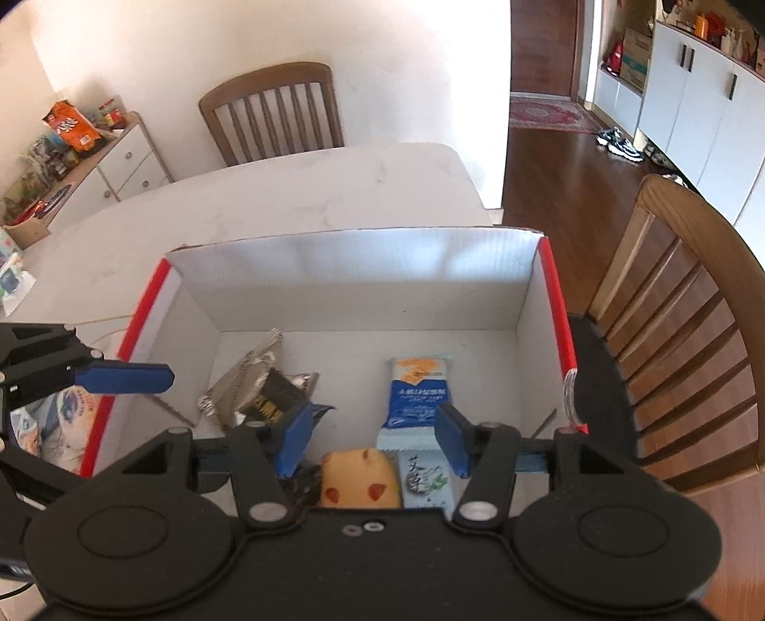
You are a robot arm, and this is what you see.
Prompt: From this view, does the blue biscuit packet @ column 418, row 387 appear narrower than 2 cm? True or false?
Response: False

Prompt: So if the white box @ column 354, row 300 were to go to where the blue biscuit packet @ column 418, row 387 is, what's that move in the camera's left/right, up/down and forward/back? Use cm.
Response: Right: 4.5 cm, down: 6.0 cm, back: 4.0 cm

